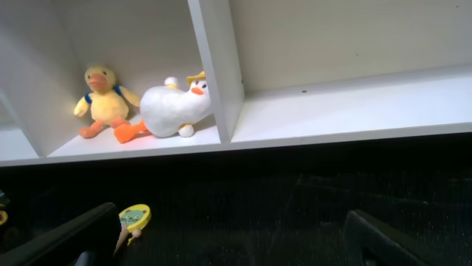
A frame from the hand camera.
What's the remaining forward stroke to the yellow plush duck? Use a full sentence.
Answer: The yellow plush duck lies ahead of the gripper tips, along the gripper axis, by 0.331 m.
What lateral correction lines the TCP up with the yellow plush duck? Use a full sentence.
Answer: Lining my fingers up with the yellow plush duck takes a sideways move of 0.237 m left.
